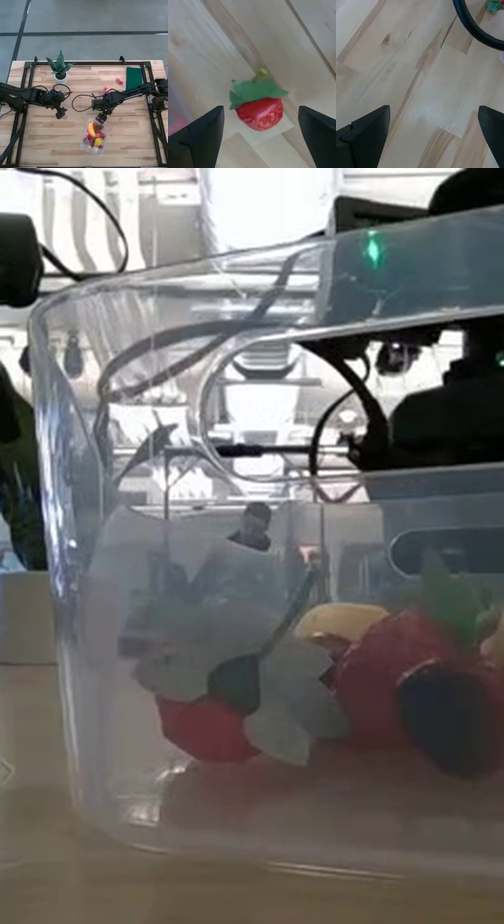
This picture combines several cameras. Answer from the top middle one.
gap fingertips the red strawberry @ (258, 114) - 1.4 cm.
